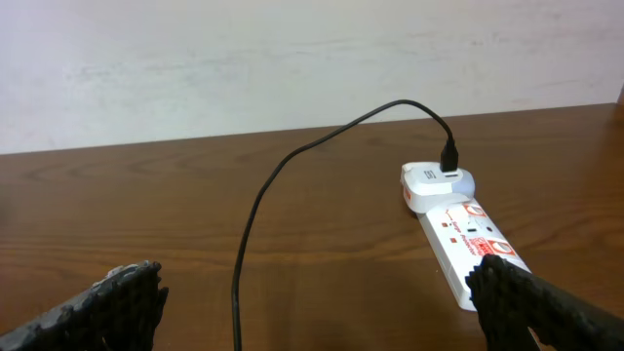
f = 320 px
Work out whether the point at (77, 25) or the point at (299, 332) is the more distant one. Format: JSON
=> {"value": "point at (77, 25)"}
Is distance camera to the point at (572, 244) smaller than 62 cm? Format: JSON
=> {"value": true}
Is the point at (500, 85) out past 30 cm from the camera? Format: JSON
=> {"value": true}
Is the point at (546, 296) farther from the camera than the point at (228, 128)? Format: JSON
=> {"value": false}
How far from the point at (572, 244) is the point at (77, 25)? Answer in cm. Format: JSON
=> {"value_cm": 76.2}
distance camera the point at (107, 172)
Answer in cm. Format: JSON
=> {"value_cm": 55.6}
